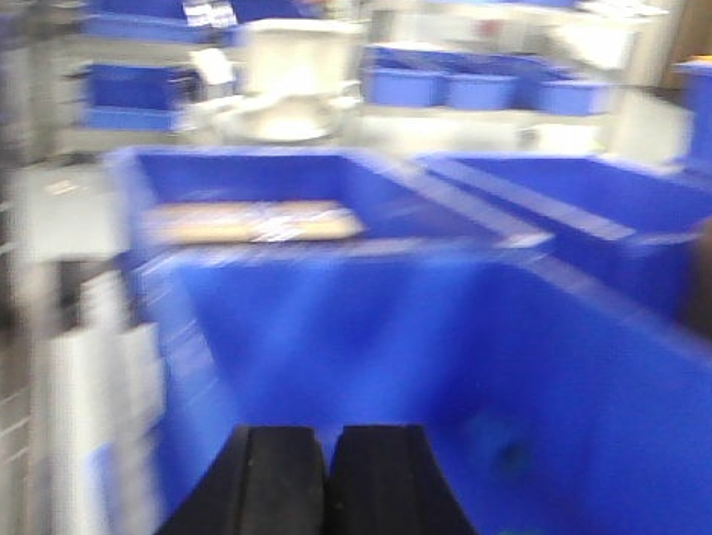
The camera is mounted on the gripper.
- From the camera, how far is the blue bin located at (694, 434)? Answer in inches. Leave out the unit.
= 19.0
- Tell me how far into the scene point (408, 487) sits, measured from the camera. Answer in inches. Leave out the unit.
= 3.8
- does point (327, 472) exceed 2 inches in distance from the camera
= Yes
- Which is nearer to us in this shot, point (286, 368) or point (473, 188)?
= point (286, 368)
